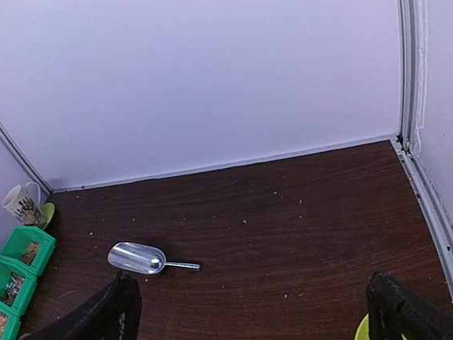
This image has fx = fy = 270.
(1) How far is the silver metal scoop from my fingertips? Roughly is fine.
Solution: 42 cm
